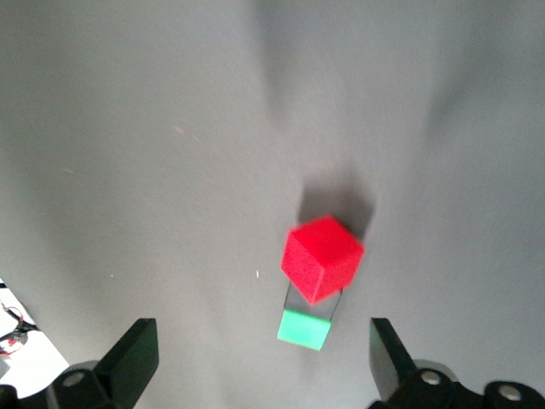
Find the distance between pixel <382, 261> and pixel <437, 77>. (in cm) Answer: about 12.7 centimetres
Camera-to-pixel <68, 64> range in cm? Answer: about 23.0 centimetres
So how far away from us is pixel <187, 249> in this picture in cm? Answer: about 29.7 centimetres
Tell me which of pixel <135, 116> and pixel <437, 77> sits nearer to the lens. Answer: pixel <437, 77>
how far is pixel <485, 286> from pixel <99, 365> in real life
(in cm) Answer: about 23.9 centimetres
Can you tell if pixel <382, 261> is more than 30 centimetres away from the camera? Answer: no
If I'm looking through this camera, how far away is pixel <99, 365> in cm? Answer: about 11.8 centimetres
